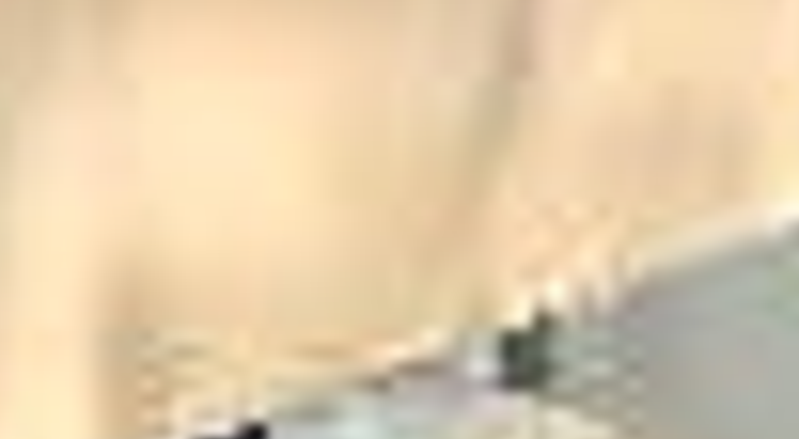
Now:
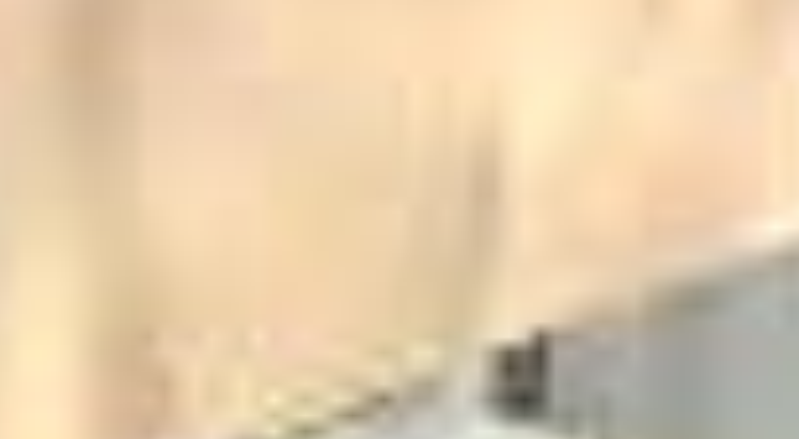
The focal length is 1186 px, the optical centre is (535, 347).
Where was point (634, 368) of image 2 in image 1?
[636, 347]
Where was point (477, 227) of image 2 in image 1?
[486, 202]
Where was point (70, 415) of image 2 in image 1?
[71, 393]
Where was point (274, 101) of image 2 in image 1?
[279, 73]
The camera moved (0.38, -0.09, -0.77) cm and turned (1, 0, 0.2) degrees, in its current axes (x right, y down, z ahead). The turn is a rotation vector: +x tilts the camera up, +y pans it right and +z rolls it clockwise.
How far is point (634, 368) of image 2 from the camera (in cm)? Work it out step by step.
In image 1: (636, 347)
Lens distortion: small
Without the rotation = (636, 347) rotated by (-1, 0, -0.2) degrees = (636, 367)
Disparity in x = 636 - 634 = 2 px, too small to triangulate
Estimated depth ~ 154.0 cm
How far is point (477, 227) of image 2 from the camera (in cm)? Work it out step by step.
In image 1: (486, 202)
Lens distortion: small
Without the rotation = (486, 202) rotated by (-1, 0, -0.2) degrees = (486, 223)
Disparity in x = 486 - 477 = 9 px, too small to triangulate
Estimated depth ~ 50.6 cm
